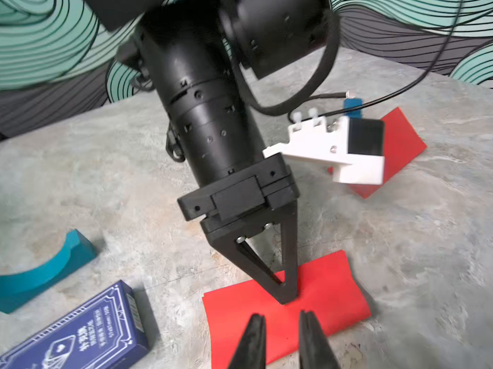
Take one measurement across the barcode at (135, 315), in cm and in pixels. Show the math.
Real size ≈ 3.1 cm
Opposite edges: (129, 294), (140, 330)
Size in the image = √((140 - 129)² + (330 - 294)²) = 38 px
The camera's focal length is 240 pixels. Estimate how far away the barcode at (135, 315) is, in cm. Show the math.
Distance from the camera = focal length × real size / size in the image = 240 × 3.1 / 38 = 19.6 cm
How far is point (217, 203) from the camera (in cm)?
13.5
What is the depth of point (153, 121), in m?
0.437
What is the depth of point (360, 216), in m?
0.242
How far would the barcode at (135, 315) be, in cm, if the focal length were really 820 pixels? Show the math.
Distance from the camera = focal length × real size / size in the image = 820 × 3.1 / 38 = 66.9 cm
